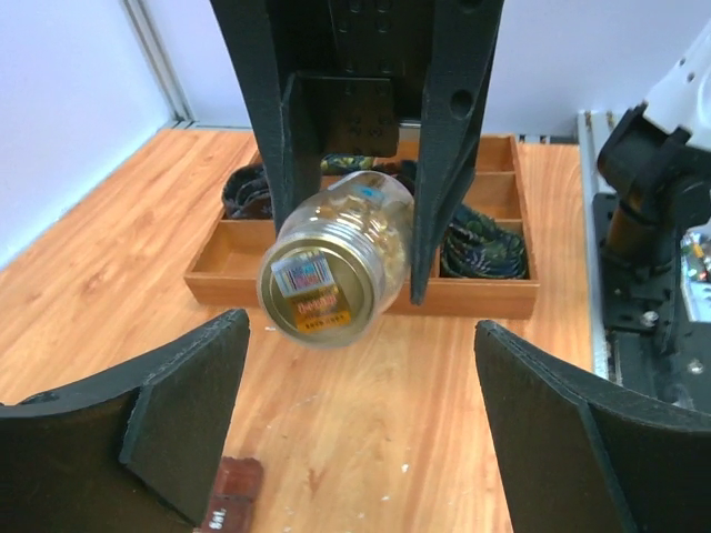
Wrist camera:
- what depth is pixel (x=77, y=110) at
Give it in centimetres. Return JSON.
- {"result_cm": 67.0}
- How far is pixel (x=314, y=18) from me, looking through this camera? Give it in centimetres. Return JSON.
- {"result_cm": 16.6}
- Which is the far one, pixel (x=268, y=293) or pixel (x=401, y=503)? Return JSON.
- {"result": "pixel (x=401, y=503)"}
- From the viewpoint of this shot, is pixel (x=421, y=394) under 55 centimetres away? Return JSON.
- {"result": true}
